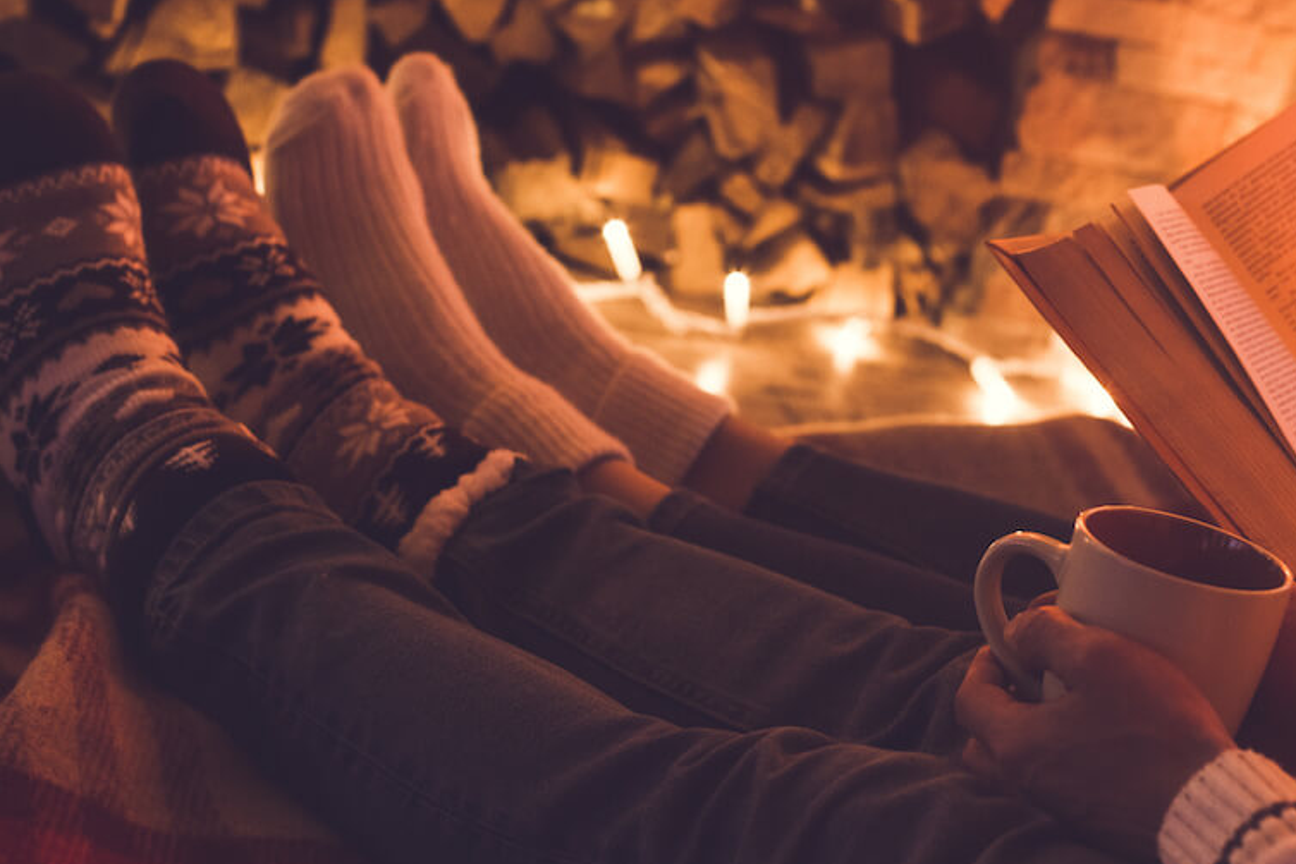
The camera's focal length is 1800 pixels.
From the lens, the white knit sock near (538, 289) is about 99.4cm away.
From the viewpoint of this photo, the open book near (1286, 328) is 70.4cm away.
